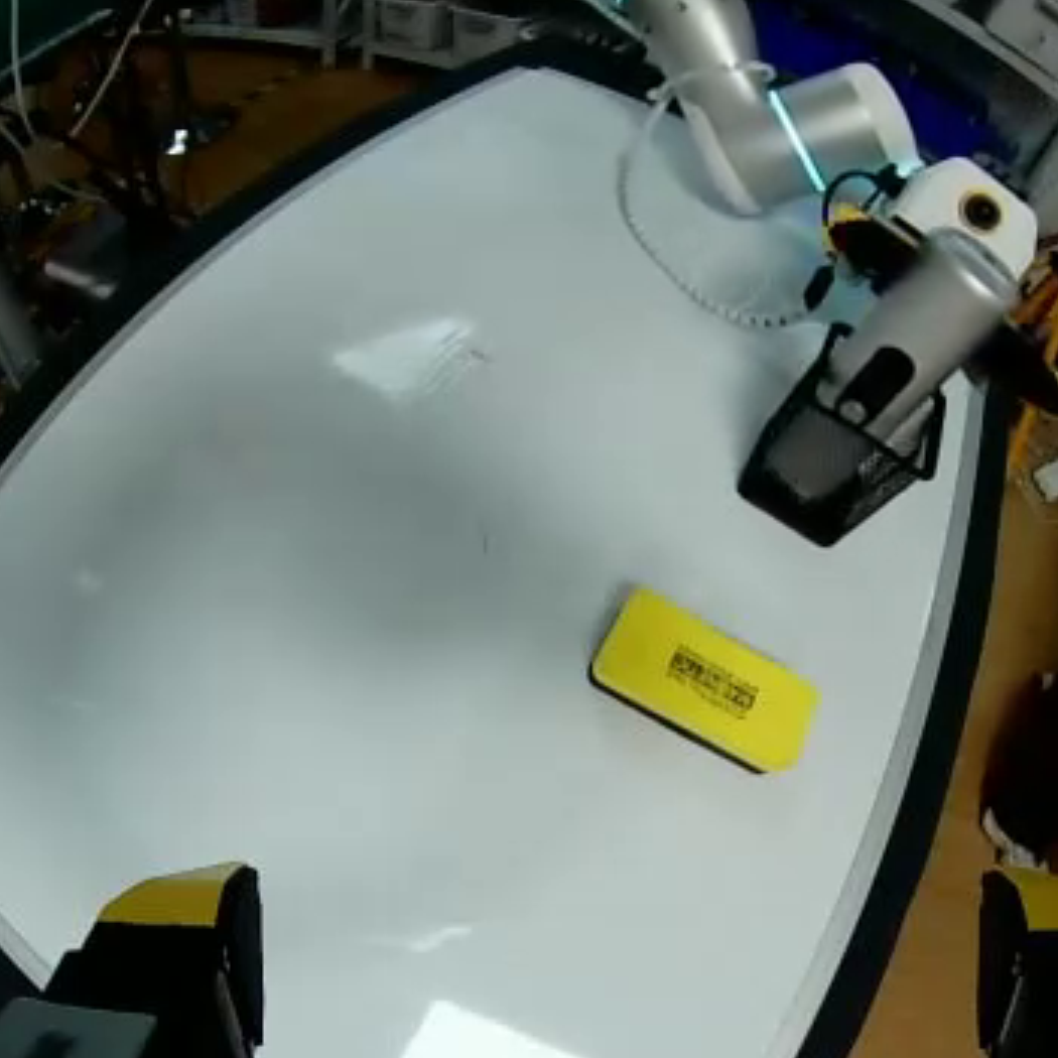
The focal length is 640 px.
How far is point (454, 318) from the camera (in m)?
0.37
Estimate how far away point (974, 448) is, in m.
0.46
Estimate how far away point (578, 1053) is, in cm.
24.8
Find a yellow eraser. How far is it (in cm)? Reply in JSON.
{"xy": [660, 657], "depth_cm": 30.2}
